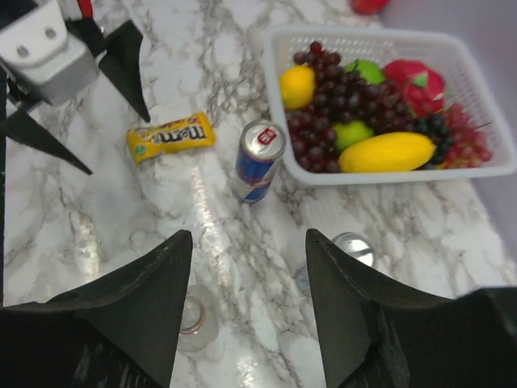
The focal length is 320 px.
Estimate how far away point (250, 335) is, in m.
0.394
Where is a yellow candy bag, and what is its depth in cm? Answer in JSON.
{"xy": [191, 132], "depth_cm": 46.8}
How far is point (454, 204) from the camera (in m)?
0.522
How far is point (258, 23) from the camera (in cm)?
61.6
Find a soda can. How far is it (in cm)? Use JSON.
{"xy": [262, 141], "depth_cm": 35.1}
